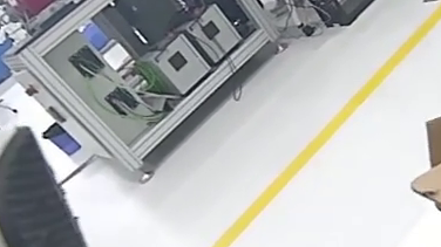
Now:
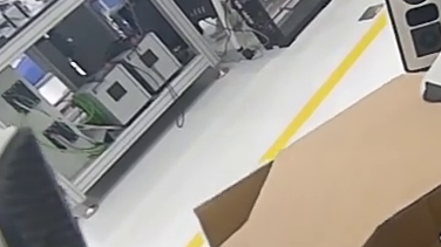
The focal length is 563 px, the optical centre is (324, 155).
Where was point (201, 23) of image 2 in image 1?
out of view
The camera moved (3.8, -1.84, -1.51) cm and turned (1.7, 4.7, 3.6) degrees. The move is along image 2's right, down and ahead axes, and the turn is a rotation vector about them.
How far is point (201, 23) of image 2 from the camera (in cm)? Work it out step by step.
Match in image 1: out of view, so can't triangulate
Depth ≈ 346.3 cm
